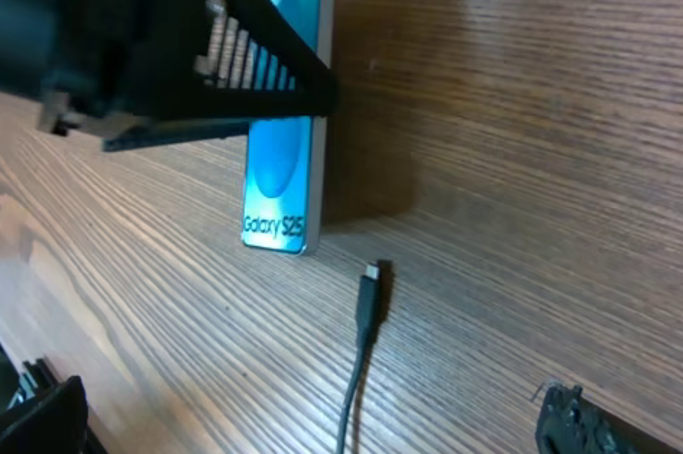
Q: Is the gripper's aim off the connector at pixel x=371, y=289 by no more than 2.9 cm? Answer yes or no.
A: No
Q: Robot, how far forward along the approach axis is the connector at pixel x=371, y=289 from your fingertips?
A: Around 0.118 m to go.
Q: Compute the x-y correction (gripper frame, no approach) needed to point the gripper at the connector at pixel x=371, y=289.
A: Shift 0.026 m to the right and 0.043 m down.
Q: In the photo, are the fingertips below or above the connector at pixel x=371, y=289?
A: In the photo, the fingertips are below the connector at pixel x=371, y=289.
